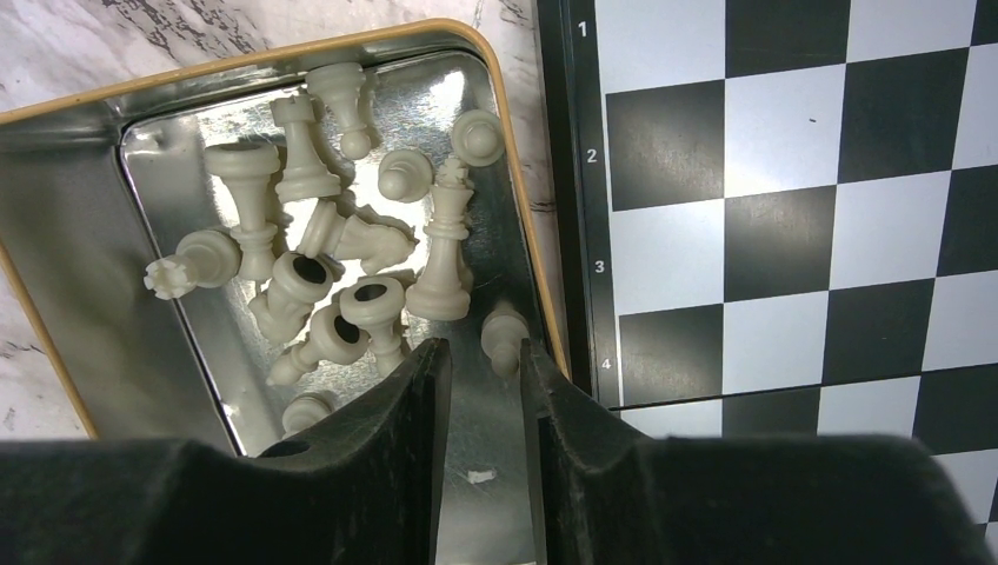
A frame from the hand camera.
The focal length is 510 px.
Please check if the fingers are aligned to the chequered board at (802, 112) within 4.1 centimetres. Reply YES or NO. NO
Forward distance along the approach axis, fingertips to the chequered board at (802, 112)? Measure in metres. 0.041 metres
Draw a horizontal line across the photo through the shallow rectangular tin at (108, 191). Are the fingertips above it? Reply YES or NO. NO
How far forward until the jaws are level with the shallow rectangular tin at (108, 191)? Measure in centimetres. 3.1 centimetres
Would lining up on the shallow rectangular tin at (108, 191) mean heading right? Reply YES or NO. NO
